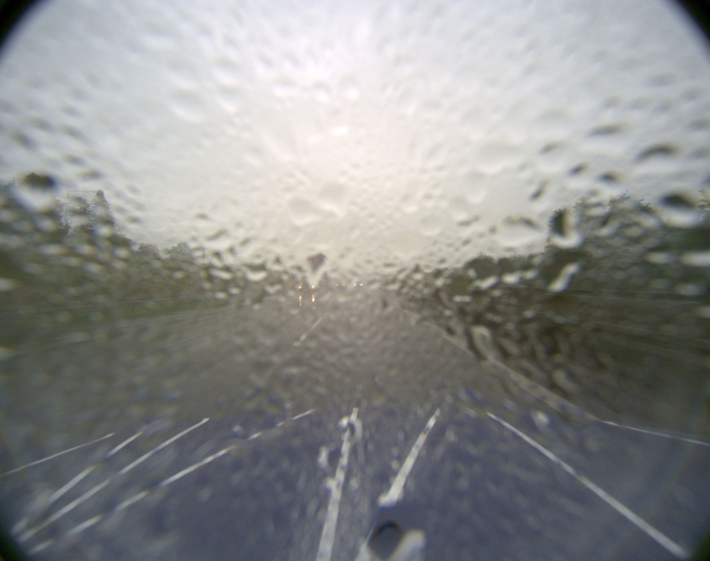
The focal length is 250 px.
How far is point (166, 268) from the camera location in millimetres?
24036

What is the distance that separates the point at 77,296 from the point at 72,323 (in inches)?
197

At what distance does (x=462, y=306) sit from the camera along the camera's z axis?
975cm

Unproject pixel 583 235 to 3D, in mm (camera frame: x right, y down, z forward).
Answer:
(29734, -6180, 32672)

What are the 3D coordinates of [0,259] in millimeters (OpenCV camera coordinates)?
(-20132, -1358, 14092)

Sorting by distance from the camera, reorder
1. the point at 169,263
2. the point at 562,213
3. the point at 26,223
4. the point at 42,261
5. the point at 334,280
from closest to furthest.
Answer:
the point at 334,280 → the point at 42,261 → the point at 169,263 → the point at 562,213 → the point at 26,223

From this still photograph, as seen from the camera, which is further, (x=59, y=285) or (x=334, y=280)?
(x=59, y=285)

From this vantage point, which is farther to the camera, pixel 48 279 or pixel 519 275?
pixel 519 275

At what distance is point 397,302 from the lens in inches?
697

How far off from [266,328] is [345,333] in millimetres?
3135

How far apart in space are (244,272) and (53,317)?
3467 centimetres

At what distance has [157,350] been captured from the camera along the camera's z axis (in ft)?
20.6

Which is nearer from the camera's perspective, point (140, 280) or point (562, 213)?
point (140, 280)

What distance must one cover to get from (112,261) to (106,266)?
1.96 meters

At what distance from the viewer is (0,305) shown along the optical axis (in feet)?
36.4

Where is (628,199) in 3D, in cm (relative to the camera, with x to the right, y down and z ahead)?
(3374, -1039, 3094)

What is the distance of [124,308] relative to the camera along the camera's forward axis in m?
13.0

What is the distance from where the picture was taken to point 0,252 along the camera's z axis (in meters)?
14.8

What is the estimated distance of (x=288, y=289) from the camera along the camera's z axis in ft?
145

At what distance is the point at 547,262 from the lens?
3721 cm

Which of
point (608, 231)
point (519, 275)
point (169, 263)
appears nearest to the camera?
point (169, 263)

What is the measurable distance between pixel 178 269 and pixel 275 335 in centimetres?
2374

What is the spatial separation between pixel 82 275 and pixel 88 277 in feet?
2.93
